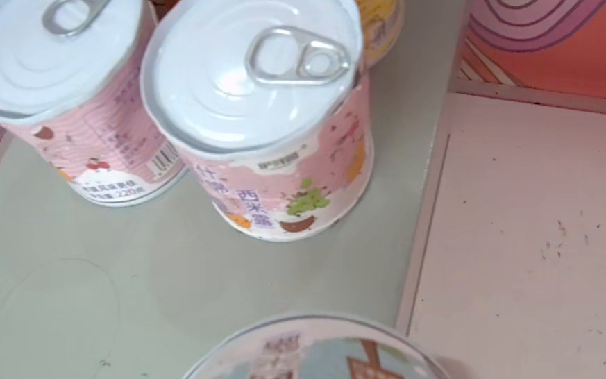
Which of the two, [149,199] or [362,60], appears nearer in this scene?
[362,60]

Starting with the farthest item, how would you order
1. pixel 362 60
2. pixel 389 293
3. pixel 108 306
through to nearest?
pixel 108 306
pixel 389 293
pixel 362 60

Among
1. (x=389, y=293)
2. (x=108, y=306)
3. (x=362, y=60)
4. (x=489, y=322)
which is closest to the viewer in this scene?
(x=362, y=60)

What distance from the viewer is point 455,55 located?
0.723 ft

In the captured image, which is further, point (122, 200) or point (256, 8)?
point (122, 200)

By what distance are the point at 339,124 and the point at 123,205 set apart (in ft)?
0.387

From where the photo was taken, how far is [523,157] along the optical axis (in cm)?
57.6

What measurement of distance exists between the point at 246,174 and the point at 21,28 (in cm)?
11.1

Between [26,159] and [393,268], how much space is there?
19.0cm

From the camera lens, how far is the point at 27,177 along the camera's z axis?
235 mm

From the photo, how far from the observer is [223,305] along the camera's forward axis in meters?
0.186

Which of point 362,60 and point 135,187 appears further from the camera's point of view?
point 135,187

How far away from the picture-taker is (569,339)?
47.1 cm

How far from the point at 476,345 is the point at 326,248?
369 mm

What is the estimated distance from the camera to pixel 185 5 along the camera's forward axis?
0.175 meters

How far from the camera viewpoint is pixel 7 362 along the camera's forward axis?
0.192m

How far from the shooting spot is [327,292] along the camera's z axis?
0.591ft

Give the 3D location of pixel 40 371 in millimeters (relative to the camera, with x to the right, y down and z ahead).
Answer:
(-108, 71, 188)

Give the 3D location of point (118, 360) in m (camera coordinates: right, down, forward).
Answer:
(-0.075, 0.065, 0.184)

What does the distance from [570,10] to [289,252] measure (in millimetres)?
510

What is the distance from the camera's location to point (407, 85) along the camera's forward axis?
21.7cm

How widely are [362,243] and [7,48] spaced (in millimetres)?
153

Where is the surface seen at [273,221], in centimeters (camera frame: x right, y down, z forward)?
(-1.2, 1.2, 18.1)
